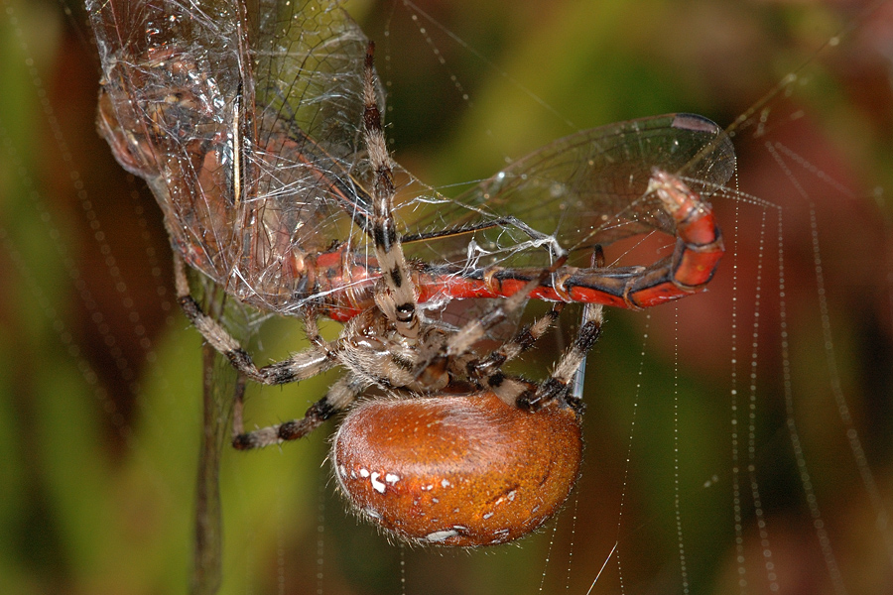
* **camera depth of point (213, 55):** 0.049 m.
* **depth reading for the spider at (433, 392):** 0.052 m.
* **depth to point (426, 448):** 0.047 m.
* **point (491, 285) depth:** 0.049 m.
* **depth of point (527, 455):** 0.047 m.
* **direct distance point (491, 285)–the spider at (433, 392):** 0.007 m.
